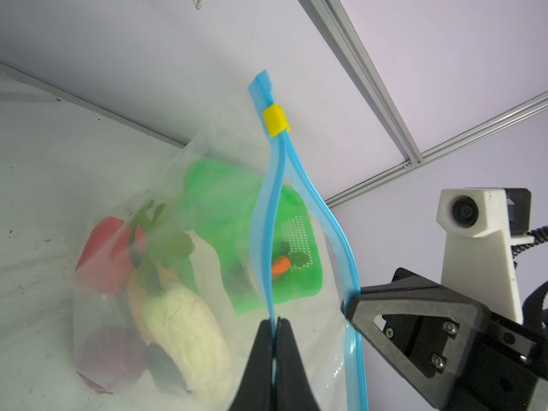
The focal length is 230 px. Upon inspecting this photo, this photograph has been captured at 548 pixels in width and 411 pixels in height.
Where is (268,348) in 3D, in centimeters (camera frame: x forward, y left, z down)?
(7.7, 0.2, 4.4)

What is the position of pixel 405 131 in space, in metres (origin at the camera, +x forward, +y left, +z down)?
(0.608, -0.349, -0.184)

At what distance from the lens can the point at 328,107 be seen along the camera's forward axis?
1.729ft

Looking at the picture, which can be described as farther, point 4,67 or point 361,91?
point 361,91

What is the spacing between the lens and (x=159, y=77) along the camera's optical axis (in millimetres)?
411

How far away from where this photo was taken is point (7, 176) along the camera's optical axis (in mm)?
301

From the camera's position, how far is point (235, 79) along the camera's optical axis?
0.435 m

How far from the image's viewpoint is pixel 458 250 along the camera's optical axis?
17.5 cm

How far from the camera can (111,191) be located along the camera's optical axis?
0.387 metres

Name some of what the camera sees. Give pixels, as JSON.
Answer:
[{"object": "orange toy carrot", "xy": [280, 266]}, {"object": "light blue zipper strip", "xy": [265, 220]}]

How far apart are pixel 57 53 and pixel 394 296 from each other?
0.533 metres

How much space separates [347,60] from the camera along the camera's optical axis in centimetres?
43.4

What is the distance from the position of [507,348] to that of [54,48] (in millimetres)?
597

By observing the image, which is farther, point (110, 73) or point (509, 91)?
point (509, 91)

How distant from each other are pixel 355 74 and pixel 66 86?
0.528 m

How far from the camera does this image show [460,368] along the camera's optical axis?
143 millimetres

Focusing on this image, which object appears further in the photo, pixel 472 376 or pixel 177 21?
pixel 177 21

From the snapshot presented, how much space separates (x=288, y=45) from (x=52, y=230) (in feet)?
1.452
